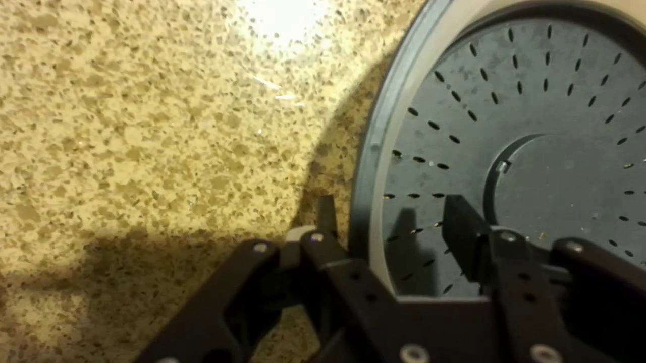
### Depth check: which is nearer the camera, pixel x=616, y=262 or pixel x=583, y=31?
Comparing how far pixel x=616, y=262 and pixel x=583, y=31 are from the camera, the nearer is pixel x=616, y=262.

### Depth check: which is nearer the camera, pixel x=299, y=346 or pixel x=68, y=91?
Comparing how far pixel x=299, y=346 and pixel x=68, y=91 are from the camera, the nearer is pixel x=68, y=91.

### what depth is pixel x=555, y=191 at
Looking through the camera, pixel x=555, y=191 is about 20.2 cm away.

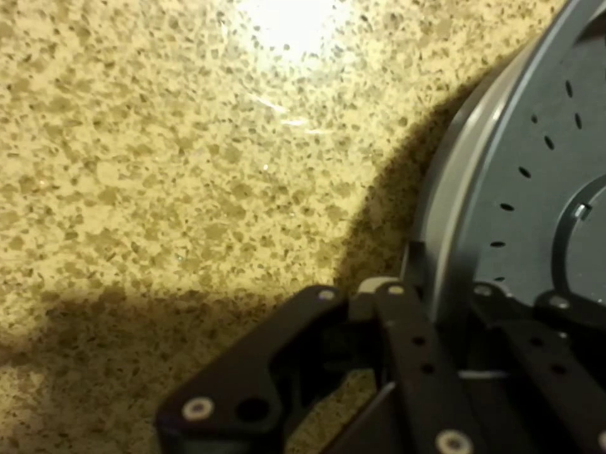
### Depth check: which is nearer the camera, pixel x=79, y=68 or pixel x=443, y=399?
Comparing how far pixel x=79, y=68 and pixel x=443, y=399 are from the camera, the nearer is pixel x=443, y=399.

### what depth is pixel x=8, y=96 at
Looking through the camera, pixel x=8, y=96 is about 17.9 cm away.

